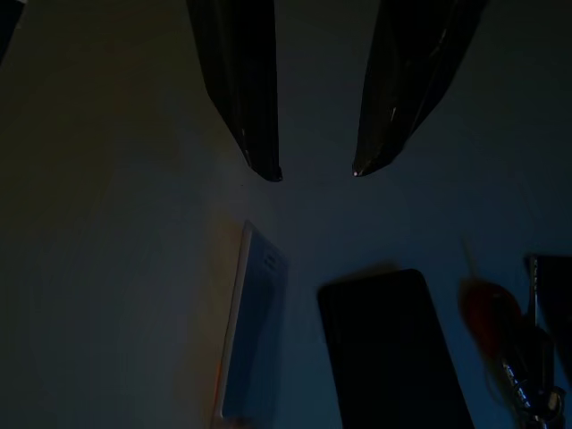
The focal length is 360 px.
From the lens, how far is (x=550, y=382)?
0.221 feet

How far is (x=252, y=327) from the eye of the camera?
0.061m

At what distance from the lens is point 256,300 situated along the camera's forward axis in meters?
0.062

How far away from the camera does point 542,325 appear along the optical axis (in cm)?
7.1

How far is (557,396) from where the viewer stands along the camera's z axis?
68mm

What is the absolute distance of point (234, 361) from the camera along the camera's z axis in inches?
2.17

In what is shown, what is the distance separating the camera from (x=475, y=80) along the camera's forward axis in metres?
0.096

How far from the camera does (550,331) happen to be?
0.234ft
